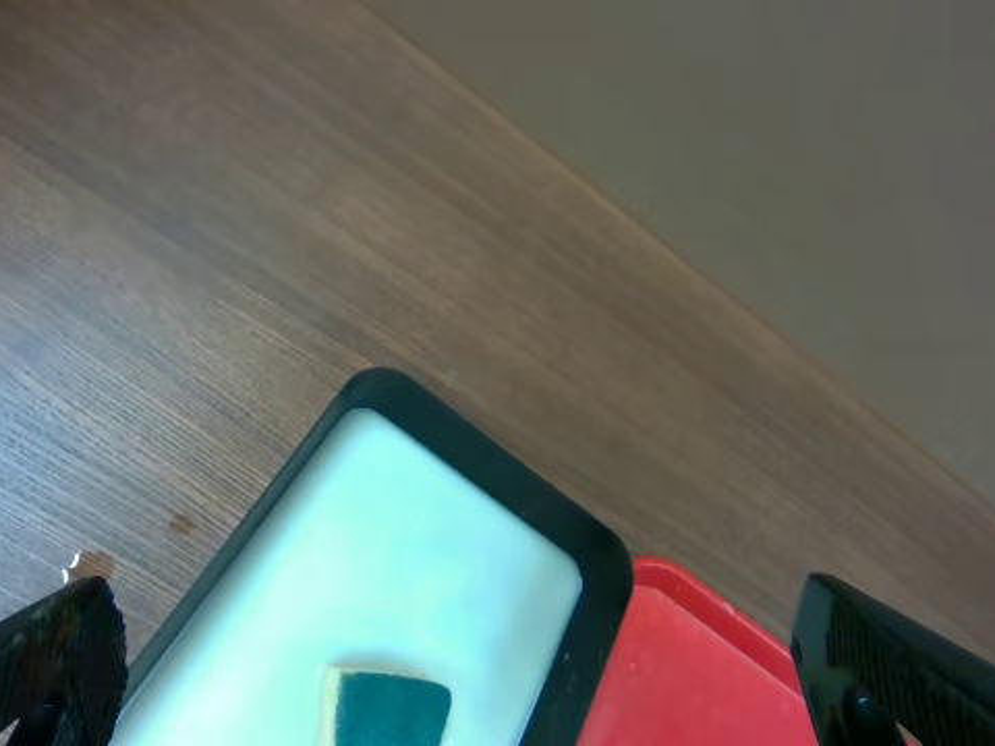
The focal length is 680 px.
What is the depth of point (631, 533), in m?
0.420
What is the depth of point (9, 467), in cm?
29.4
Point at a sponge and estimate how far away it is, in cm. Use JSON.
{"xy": [386, 705], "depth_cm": 29.1}
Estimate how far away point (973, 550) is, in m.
0.555
